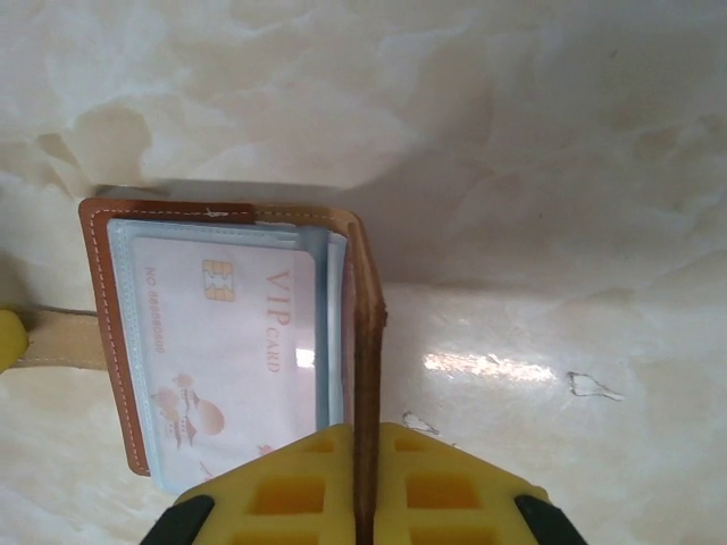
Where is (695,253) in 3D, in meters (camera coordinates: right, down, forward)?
(0.084, -0.006, 0.112)

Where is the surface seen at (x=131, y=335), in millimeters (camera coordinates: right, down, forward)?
(-76, 19, 145)

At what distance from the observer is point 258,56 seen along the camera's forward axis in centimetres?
11.8

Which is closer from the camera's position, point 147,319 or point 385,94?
point 385,94

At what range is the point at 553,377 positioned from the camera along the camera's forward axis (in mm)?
129

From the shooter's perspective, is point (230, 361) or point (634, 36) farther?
point (230, 361)

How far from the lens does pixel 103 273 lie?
0.463 ft

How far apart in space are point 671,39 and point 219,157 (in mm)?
116

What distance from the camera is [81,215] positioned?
0.460 feet

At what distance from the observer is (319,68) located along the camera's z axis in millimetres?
116

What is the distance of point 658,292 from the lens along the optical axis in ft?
0.382

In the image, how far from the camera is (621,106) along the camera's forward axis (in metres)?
0.105

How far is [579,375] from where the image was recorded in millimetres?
128

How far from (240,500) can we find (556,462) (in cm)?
11.1

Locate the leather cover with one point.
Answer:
(366, 329)

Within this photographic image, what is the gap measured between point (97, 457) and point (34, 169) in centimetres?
11.3

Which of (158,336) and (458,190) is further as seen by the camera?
(158,336)

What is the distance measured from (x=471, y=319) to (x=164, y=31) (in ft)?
0.383
